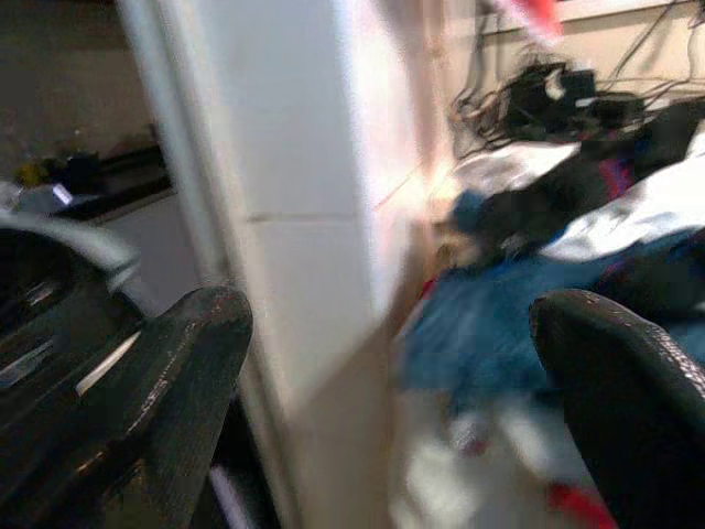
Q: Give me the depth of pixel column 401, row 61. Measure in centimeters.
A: 44.2 cm
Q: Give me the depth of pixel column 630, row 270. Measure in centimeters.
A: 25.8 cm
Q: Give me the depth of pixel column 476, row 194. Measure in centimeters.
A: 38.9 cm
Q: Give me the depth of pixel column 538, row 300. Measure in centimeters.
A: 9.8 cm
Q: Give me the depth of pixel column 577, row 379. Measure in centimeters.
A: 8.4 cm
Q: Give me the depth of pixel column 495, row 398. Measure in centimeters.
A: 28.3 cm
